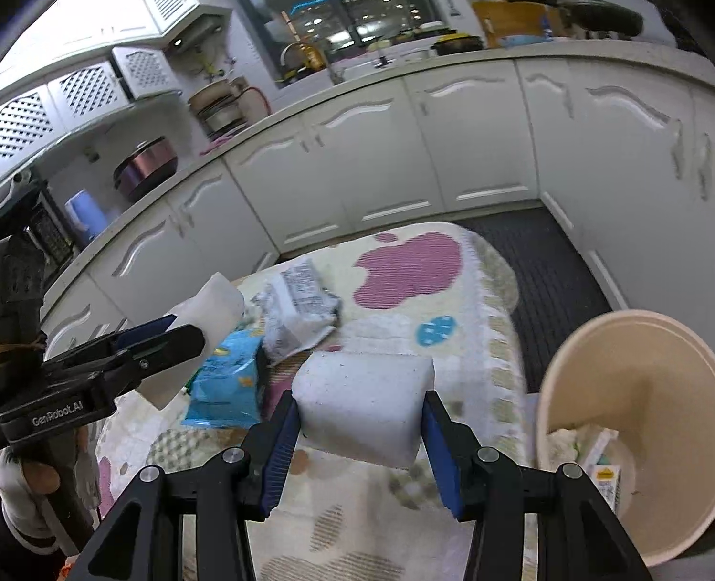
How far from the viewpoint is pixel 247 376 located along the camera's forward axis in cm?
23.1

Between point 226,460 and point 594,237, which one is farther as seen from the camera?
point 594,237

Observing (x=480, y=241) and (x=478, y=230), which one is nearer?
(x=480, y=241)

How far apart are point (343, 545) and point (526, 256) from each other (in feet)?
3.611

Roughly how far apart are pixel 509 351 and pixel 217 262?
1.220 meters

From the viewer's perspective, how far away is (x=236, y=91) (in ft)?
4.779

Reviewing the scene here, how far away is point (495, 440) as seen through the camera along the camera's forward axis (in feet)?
0.491

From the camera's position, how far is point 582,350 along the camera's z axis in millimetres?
239

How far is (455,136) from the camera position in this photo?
105.7 cm

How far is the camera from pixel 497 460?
0.065m

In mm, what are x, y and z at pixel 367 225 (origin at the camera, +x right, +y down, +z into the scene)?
(51, -321, 1432)

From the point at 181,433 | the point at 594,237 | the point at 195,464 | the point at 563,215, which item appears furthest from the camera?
the point at 563,215

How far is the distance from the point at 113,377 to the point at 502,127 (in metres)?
1.339

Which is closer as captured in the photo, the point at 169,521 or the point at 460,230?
the point at 169,521

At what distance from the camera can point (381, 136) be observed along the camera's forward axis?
1.122m

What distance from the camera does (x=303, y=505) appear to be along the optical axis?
15.8cm

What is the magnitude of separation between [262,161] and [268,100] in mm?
646

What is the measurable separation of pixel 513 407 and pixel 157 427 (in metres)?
0.380

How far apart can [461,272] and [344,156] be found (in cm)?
110.6

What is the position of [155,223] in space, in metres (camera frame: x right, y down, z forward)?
(-0.736, -0.271, 0.883)

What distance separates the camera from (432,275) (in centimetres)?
29.1

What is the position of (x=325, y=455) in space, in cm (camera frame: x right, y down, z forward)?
(-2.3, 11.6, 18.5)

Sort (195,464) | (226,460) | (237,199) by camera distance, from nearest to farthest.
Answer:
(226,460)
(195,464)
(237,199)
